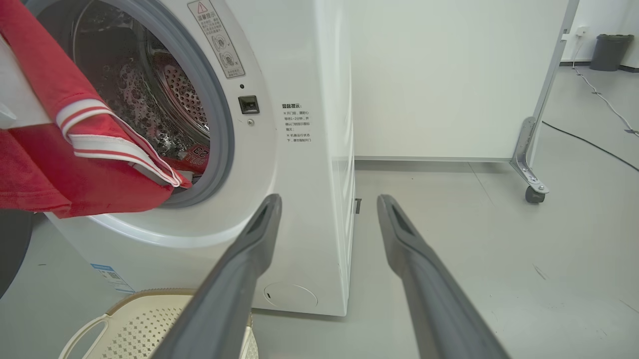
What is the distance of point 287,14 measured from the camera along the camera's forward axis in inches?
8.14

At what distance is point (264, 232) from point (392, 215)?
46 mm

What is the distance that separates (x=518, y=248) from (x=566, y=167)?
1.738 ft

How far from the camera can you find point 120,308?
16.39 inches

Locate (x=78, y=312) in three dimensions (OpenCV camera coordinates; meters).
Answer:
(-0.581, 0.326, 0.560)

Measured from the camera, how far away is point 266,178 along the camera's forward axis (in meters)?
0.327

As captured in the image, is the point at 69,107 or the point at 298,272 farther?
the point at 298,272

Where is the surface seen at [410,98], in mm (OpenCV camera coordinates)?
(288, -247, 764)

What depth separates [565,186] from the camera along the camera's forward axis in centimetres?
77.8

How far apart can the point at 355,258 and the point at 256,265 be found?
1.931 feet

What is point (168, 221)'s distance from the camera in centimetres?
41.4

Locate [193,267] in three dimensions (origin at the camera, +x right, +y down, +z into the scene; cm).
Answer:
(-22.8, 16.4, 44.6)

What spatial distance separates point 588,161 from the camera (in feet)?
2.877

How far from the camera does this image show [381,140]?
0.869 m

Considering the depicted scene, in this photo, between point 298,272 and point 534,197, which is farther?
point 534,197

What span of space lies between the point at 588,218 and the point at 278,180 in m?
0.891

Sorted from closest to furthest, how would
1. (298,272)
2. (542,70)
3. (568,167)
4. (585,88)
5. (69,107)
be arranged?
(69,107) < (298,272) < (542,70) < (568,167) < (585,88)

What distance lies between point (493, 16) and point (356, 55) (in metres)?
0.358

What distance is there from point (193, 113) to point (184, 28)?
1.581 ft

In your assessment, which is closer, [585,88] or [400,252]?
[400,252]

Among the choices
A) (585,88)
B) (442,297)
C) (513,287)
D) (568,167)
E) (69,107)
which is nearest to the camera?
(442,297)

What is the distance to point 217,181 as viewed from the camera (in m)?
0.343

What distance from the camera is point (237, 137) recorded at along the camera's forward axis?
303 millimetres
